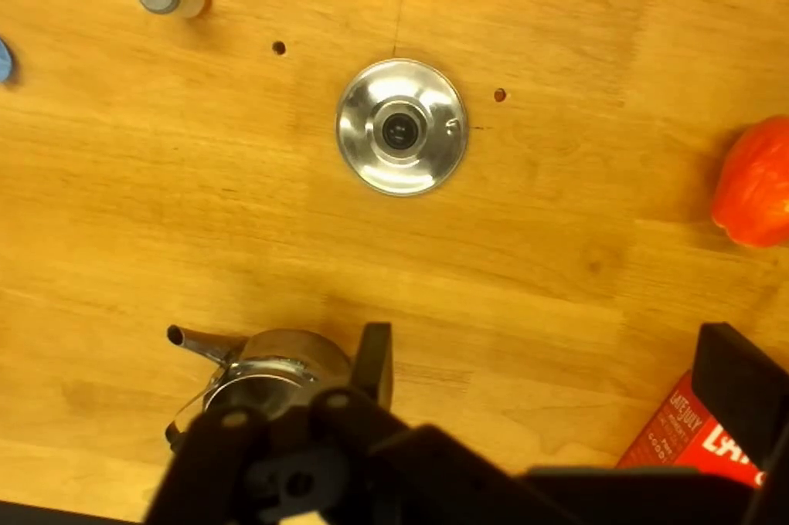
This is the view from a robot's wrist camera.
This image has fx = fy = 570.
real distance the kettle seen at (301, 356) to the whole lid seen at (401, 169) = 6.2 inches
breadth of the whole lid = 3.7 inches
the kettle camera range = 16.7 inches
